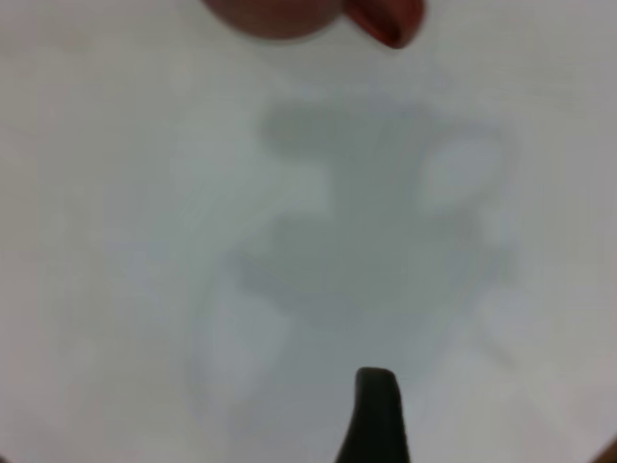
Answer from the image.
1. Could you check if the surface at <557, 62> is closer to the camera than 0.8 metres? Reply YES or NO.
YES.
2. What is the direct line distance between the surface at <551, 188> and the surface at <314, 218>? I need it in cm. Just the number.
14.4
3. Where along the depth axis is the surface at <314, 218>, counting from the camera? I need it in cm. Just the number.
36.8
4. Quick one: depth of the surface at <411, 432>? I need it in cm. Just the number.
38.9
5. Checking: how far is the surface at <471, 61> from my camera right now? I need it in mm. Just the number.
370
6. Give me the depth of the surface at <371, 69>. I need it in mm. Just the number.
364
